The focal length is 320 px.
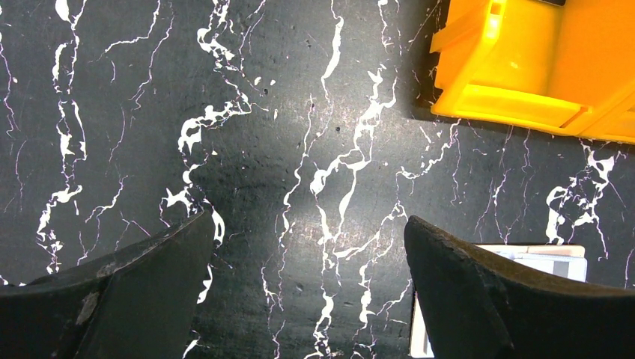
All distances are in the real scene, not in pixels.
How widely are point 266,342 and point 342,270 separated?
0.090m

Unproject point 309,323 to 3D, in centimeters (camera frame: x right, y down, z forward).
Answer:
(-0.2, 12.1, 27.7)

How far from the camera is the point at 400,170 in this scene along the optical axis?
27.0 centimetres

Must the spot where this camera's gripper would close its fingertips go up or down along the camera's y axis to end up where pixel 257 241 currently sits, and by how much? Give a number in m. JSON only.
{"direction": "down", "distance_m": 0.030}

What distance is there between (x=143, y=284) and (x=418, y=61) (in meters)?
0.252

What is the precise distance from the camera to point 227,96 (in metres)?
0.248

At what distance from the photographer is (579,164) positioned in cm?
28.8

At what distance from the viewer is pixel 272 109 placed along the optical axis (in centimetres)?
25.3

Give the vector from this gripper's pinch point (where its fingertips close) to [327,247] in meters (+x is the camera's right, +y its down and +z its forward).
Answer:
(0.016, 0.036, 0.121)

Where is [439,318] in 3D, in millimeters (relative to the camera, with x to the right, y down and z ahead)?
(43, 46, 108)

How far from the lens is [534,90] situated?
0.271m

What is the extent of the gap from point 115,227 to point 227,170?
0.320 ft

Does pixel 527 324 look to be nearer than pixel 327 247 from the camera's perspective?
Yes

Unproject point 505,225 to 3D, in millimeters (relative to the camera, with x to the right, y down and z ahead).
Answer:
(172, 38, 286)

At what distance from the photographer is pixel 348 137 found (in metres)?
0.262

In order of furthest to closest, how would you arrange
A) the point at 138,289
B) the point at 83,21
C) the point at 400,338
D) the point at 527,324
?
the point at 400,338 > the point at 83,21 > the point at 138,289 > the point at 527,324

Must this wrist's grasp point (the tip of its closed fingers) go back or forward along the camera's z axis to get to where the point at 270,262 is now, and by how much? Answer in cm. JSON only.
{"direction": "forward", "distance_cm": 11.7}

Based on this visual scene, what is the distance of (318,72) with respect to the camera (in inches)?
9.98

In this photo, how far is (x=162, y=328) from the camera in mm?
100

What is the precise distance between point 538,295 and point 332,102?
216 mm

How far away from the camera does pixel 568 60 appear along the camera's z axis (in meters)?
0.255

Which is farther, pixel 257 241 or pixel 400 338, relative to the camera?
pixel 400 338

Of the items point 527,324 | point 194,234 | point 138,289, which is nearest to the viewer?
point 527,324

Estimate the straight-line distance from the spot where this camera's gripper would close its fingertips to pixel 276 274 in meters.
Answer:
0.135

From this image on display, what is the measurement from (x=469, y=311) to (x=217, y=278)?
218 mm

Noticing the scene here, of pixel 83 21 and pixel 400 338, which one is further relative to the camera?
pixel 400 338
